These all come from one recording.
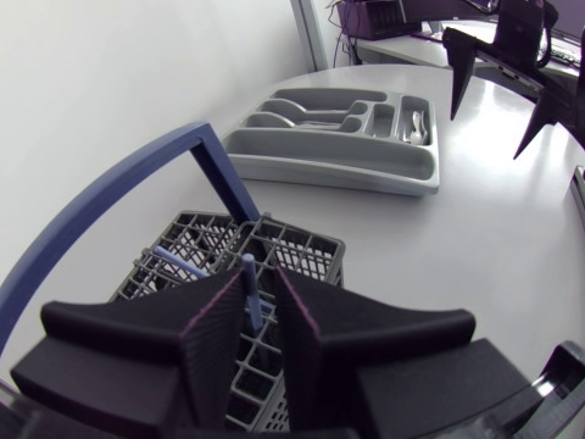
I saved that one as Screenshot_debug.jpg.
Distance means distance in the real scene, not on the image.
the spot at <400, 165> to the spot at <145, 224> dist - 0.43 m
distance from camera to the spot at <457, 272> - 0.26 m
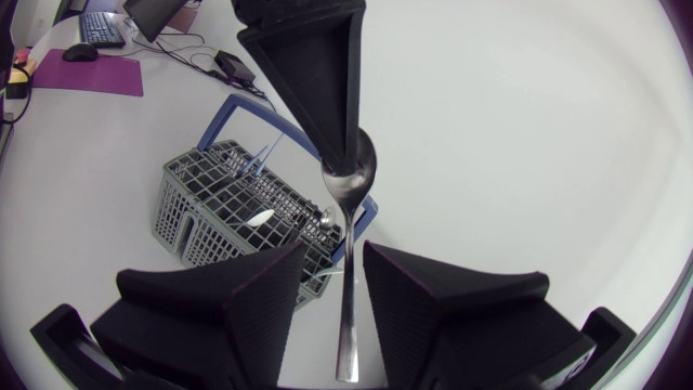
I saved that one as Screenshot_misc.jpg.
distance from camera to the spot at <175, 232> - 0.25 m
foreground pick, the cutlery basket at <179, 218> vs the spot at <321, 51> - the spot at <321, 51>
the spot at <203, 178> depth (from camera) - 0.25 m
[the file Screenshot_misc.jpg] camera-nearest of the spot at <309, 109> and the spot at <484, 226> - the spot at <309, 109>
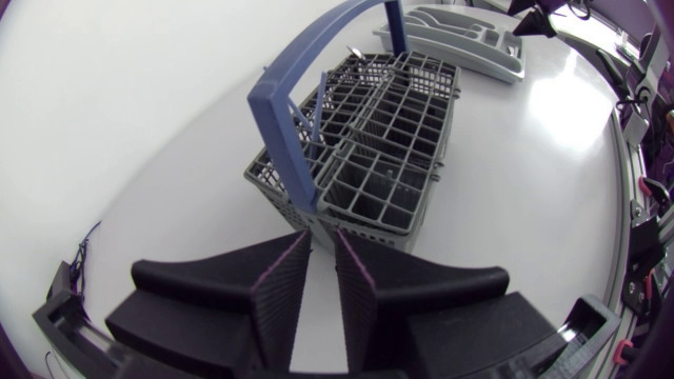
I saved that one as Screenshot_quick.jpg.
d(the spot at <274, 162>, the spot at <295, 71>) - 0.05 m
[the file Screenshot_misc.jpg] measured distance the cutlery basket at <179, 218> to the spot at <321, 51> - 0.25 m
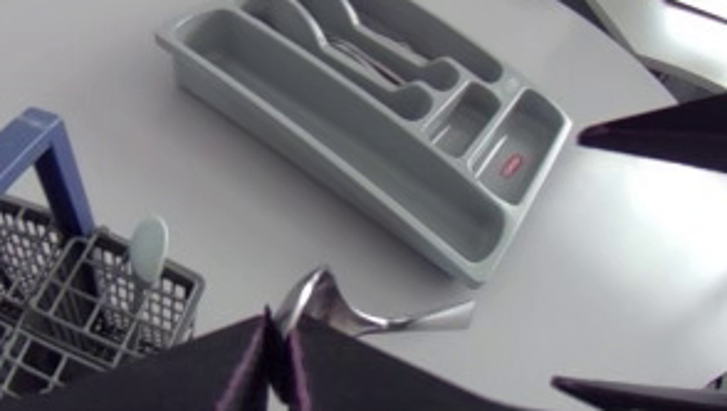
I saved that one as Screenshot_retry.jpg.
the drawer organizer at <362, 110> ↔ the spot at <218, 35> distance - 0.17 m
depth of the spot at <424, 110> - 0.53 m
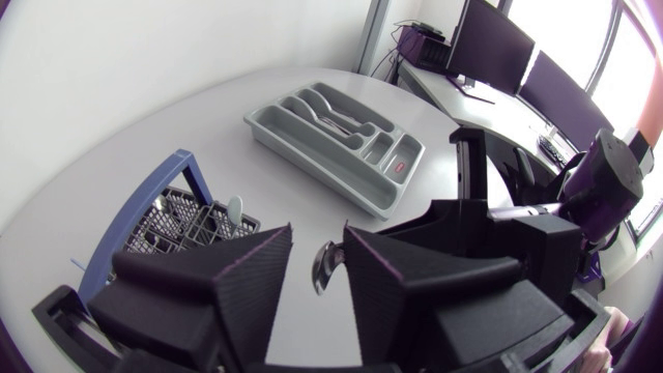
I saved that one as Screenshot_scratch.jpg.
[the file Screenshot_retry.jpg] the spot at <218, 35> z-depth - 0.53 m
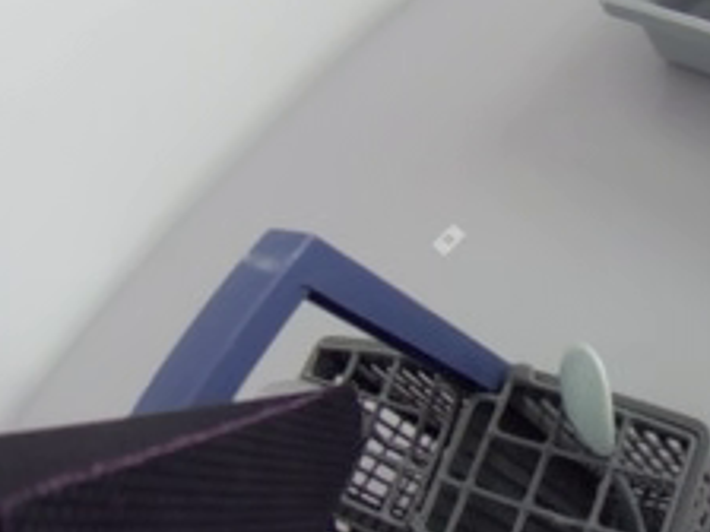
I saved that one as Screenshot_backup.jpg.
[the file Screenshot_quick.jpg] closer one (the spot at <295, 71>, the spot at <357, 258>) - the spot at <357, 258>
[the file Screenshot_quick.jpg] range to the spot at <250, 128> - 0.46 m
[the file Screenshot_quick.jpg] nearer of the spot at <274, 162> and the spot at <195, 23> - the spot at <274, 162>
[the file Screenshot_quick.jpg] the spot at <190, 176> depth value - 0.42 m
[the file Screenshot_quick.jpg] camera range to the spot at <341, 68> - 0.27 m
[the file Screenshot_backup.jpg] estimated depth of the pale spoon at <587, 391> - 0.17 m
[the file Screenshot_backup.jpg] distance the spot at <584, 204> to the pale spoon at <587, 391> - 0.23 m
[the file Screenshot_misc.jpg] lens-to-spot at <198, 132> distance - 0.50 m
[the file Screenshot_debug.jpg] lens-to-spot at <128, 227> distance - 0.44 m
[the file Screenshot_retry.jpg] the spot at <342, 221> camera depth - 0.46 m
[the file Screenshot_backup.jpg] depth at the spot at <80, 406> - 0.59 m
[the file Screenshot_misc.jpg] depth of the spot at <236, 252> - 0.23 m
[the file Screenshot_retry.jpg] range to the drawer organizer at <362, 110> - 0.50 m
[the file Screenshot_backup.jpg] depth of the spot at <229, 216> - 0.59 m
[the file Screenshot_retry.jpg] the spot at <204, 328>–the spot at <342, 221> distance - 0.15 m
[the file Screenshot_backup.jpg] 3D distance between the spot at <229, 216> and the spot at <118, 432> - 0.53 m
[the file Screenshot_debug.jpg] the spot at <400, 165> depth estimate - 0.39 m
